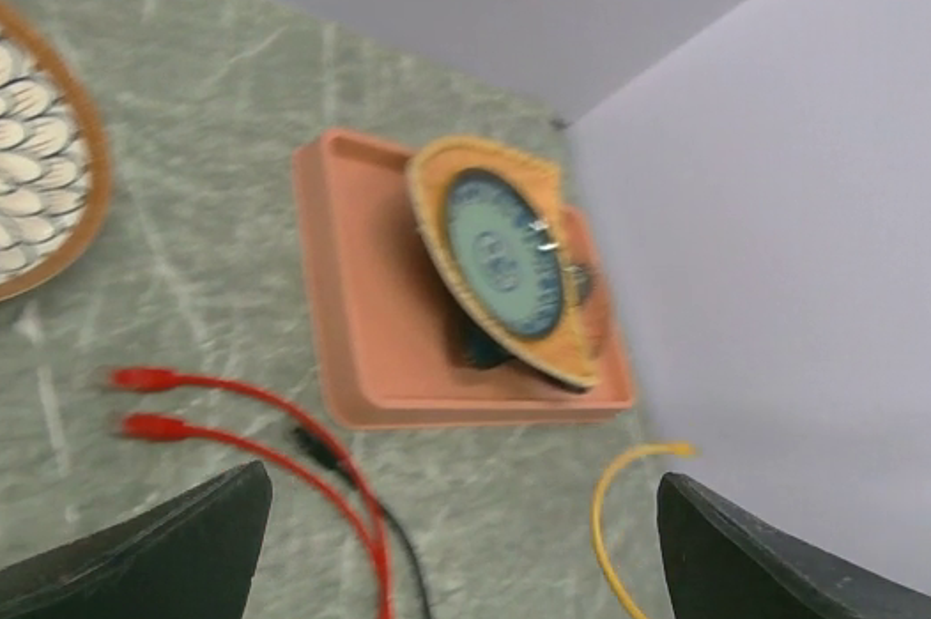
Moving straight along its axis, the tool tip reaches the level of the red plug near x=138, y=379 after 6.9 inches.
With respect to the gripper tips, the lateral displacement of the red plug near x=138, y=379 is 7.7 inches to the left.
